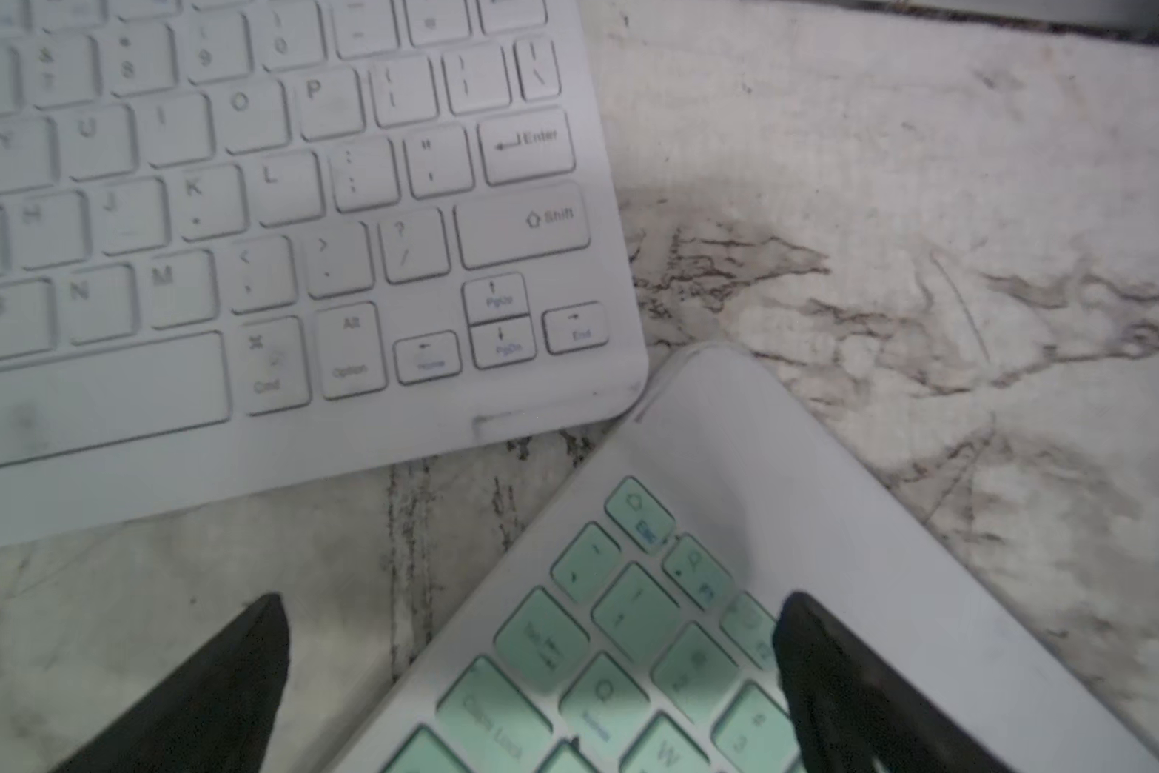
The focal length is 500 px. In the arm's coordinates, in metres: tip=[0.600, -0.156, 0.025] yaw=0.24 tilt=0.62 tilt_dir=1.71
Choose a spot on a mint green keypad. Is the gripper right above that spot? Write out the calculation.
Mint green keypad: pixel (540, 641)
Where the gripper would land: (520, 596)
Gap right in the picture ≈ 0.005 m
Gap up in the picture ≈ -0.008 m
Picture right, in the arm's axes = (cos(yaw), sin(yaw)) = (cos(0.24), sin(0.24)) = (0.971, 0.238)
Picture up, in the arm's axes = (-sin(yaw), cos(yaw)) = (-0.238, 0.971)
Move = gap right × picture right + gap up × picture up = 0.005 × (0.971, 0.238) + (-0.008) × (-0.238, 0.971) = (0.007, -0.007) m
Target = tip + move = (0.600, -0.156) + (0.007, -0.007) = (0.607, -0.163) m
Length of the move = √(0.007² + (-0.007)²) = 0.010 m
Lined up (within 0.02 m)? 0.010 < 0.02, so yes
